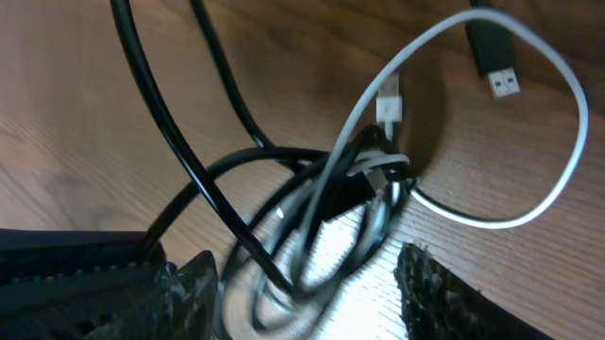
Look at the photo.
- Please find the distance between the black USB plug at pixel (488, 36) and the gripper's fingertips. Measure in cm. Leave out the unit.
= 14.6
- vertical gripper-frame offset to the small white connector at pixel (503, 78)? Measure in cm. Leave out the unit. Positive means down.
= -5.0
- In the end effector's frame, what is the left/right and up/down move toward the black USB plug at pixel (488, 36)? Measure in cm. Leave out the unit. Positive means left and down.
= -9.2, -6.8
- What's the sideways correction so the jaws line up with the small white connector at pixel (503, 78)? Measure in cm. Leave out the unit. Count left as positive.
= -9.9
